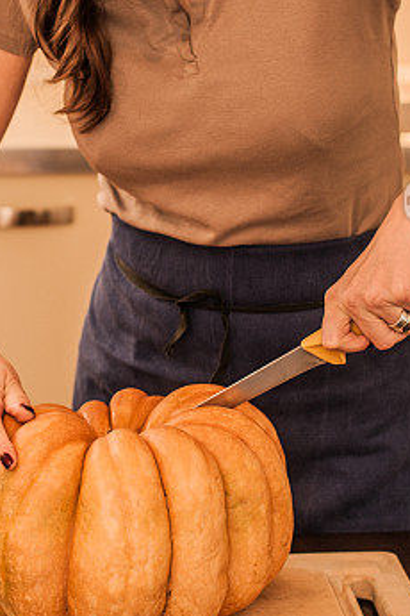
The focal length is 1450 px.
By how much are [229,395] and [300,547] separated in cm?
15

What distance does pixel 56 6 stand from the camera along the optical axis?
1.26 meters

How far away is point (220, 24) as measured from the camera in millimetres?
1246

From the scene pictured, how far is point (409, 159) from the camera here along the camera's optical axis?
2.16m

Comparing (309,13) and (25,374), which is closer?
(309,13)

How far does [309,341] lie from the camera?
1.09m

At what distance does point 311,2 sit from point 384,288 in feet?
1.00

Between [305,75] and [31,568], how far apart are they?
54 cm

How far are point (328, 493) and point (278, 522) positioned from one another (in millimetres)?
381

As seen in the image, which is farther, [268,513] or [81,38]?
[81,38]

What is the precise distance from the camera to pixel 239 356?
141 centimetres

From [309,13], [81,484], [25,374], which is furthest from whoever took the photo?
[25,374]

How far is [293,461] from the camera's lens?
4.43ft

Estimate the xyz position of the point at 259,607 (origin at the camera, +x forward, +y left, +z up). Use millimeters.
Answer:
(1006, -37, -203)

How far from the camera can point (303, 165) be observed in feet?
4.30

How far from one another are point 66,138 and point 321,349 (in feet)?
3.81

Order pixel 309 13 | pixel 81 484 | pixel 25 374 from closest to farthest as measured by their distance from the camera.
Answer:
1. pixel 81 484
2. pixel 309 13
3. pixel 25 374

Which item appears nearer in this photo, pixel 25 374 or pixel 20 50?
pixel 20 50

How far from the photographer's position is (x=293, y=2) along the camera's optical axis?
48.8 inches

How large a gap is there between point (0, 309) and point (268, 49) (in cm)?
107

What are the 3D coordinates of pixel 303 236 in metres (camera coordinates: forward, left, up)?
(1.35, -0.09, 0.07)

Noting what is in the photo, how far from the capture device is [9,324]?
2.24 metres

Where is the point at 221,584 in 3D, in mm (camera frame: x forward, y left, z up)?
(929, -11, -173)
